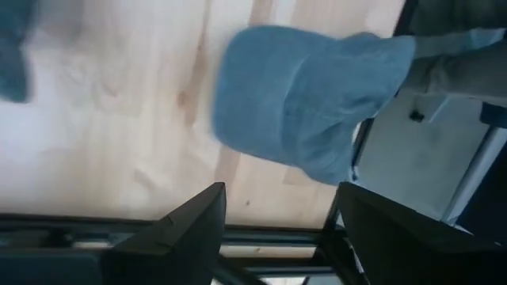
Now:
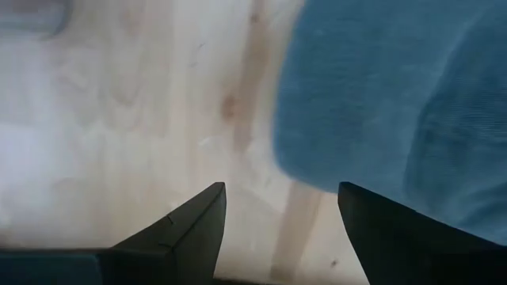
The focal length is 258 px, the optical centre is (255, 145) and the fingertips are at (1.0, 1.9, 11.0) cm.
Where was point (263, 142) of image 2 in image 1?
[203, 121]
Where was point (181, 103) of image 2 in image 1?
[150, 95]
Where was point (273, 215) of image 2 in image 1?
[209, 170]
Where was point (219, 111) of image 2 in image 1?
[175, 101]
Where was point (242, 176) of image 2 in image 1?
[189, 144]
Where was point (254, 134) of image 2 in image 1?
[197, 116]
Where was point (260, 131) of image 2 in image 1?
[201, 114]
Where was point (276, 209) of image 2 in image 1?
[211, 165]
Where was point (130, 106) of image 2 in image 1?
[113, 95]
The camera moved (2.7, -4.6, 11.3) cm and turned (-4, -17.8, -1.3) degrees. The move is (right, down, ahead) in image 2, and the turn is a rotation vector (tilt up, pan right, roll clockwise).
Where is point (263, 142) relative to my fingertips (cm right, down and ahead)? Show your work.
Match in image 1: (203, 121)
Lens distortion: small
Corrected for the turn = (203, 121) rotated by (4, 17.8, 1.3) degrees = (285, 103)
Shift in y = 103 - 142 = -39 px
Pixels from centre = 103 - 145 = -42 px
Depth = (focal length · move down - pixels from centre · move ahead) / shift = (258 · (-4.6) - (-42) · 11.3) / (-39) = (-1186.8 - (-474.6)) / (-39) = -712.2 / (-39) = 18.3 cm
Right of the camera = (x - centre x) · depth / focal length = (263 - 255) · 18.3 / 258 = 0.6 cm
Down from the camera = (y - centre y) · depth / focal length = (142 - 145) · 18.3 / 258 = -0.2 cm
Offset = (right, down, depth) - fingertips = (0.6, -0.2, 18.3) - (1.0, 1.9, 11.0) = (-0.4, -2.1, 7.3) cm
Is that point where the fingertips would close? no
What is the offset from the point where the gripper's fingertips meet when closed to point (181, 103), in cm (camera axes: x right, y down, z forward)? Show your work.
Match in image 1: (150, 95)
Lens distortion: small
Corrected for the turn = (150, 95) rotated by (4, 17.8, 1.3) degrees = (236, 79)
Shift in x = 236 - 181 = 55 px
Pixels from centre = 236 - 255 = -19 px
Depth = (focal length · move right - pixels from centre · move ahead) / shift = (258 · 2.7 - (-19) · 11.3) / 55 = (696.6 - (-214.7)) / 55 = 911.3 / 55 = 16.6 cm
Right of the camera = (x - centre x) · depth / focal length = (181 - 255) · 16.6 / 258 = -4.8 cm
Down from the camera = (y - centre y) · depth / focal length = (103 - 145) · 16.6 / 258 = -2.7 cm
Offset = (right, down, depth) - fingertips = (-4.8, -2.7, 16.6) - (1.0, 1.9, 11.0) = (-5.8, -4.6, 5.6) cm
Is that point where the fingertips would close? no
